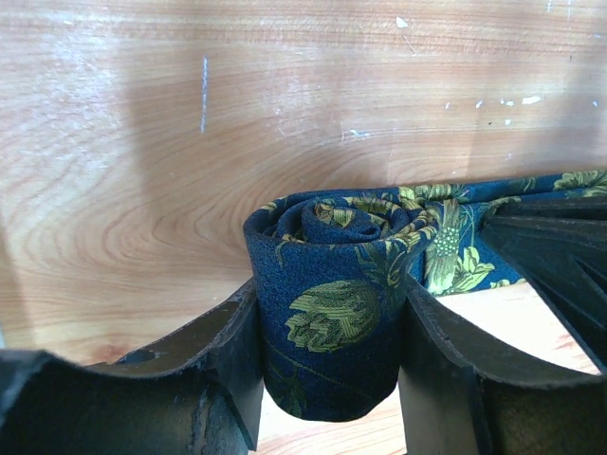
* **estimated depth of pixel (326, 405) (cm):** 10.9
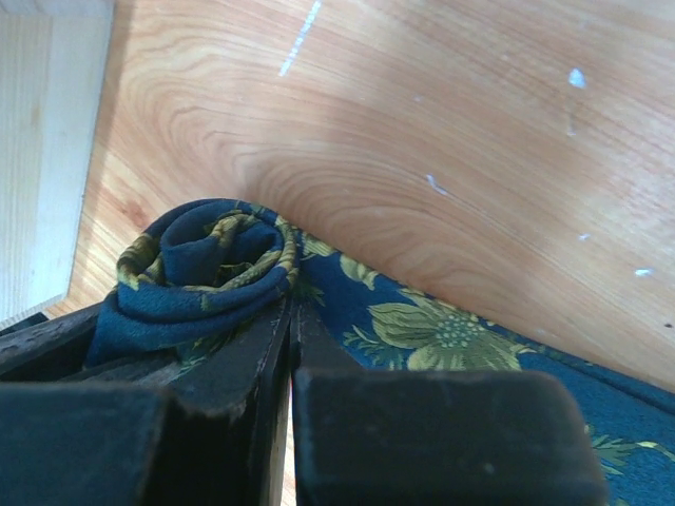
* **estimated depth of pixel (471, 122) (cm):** 11.5
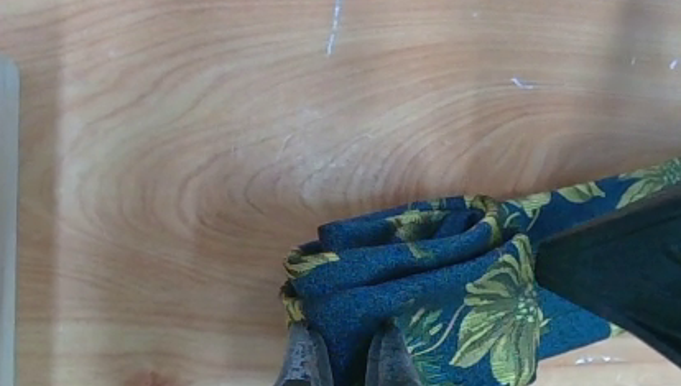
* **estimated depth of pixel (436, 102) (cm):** 19.0
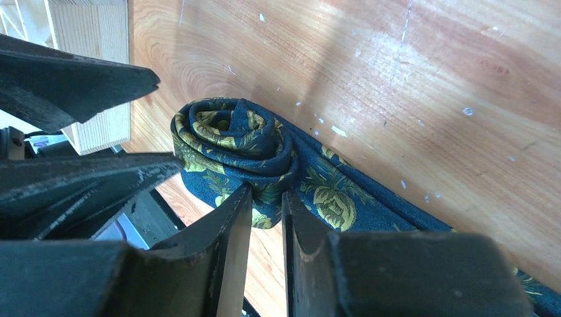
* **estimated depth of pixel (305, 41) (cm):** 13.3
